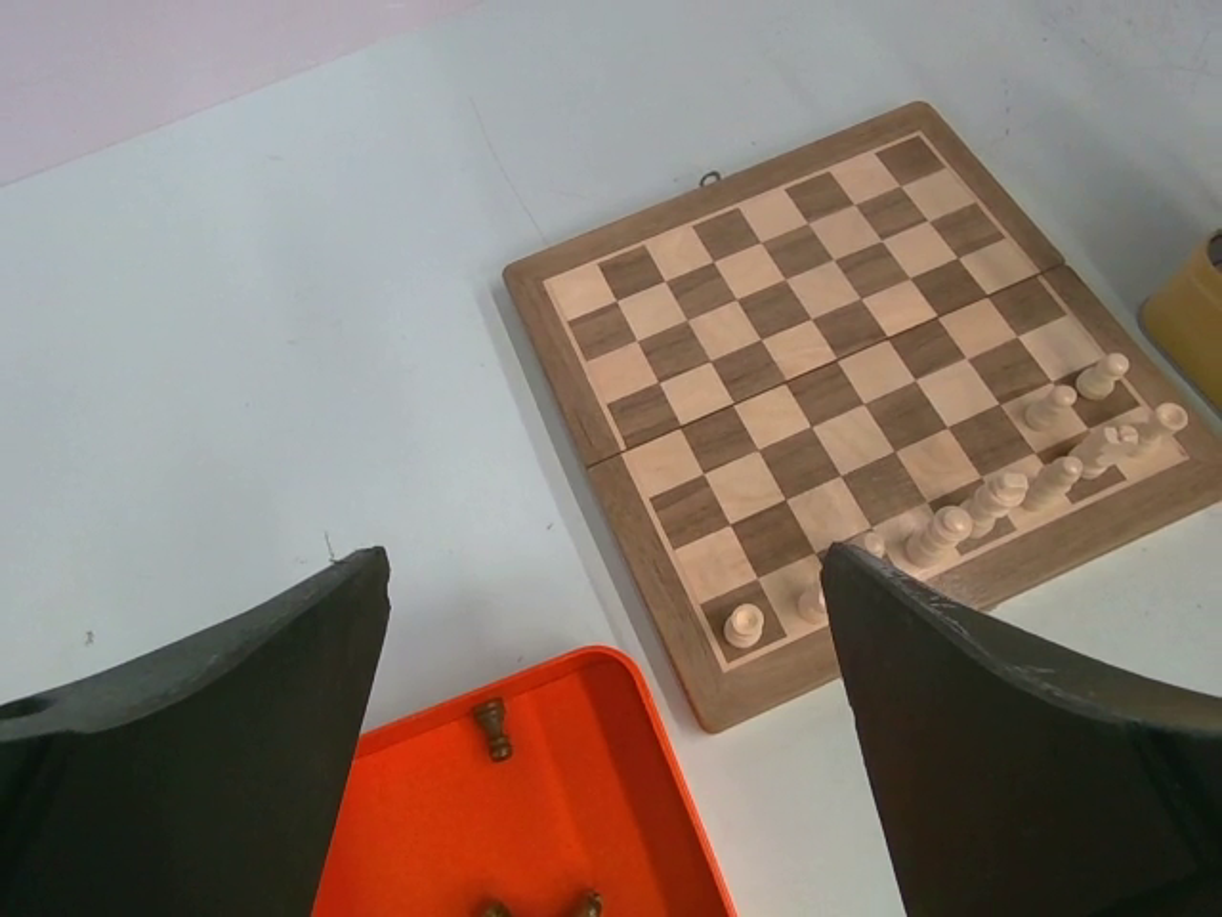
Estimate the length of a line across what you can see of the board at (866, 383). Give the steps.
Actual size ≈ 28.3 cm
Edges: (602, 503), (1083, 286)
Size in the image = √((1083 - 602)² + (503 - 286)²) = 528 px
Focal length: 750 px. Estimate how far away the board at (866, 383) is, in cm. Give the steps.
Distance = focal length · actual size / size in the image = 750 · 28.3 / 528 = 40.2 cm
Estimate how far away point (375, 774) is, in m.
0.357
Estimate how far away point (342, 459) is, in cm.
43.0
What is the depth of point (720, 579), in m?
0.357
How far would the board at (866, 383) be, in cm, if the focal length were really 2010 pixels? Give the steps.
Distance = focal length · actual size / size in the image = 2010 · 28.3 / 528 = 107.7 cm
